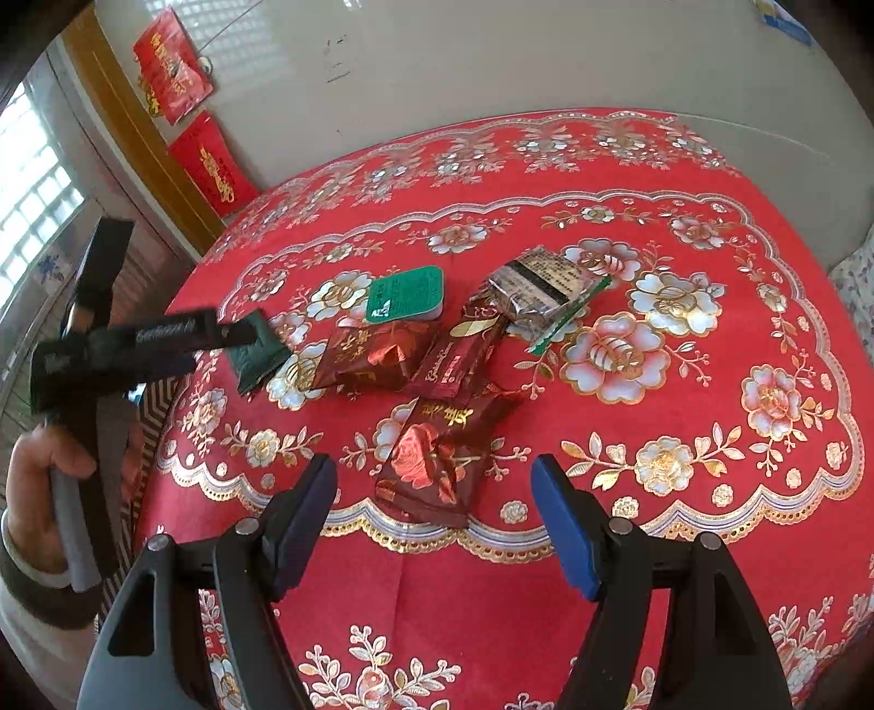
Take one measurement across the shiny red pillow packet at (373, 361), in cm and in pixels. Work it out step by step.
Actual size ~ 3.8 cm
Opposite edges: (373, 387), (375, 325)
Size in the image = sqrt((375 - 373)**2 + (387 - 325)**2) = 62 px
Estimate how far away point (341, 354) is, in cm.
20.1
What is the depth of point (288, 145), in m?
0.51
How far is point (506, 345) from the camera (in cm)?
18.8
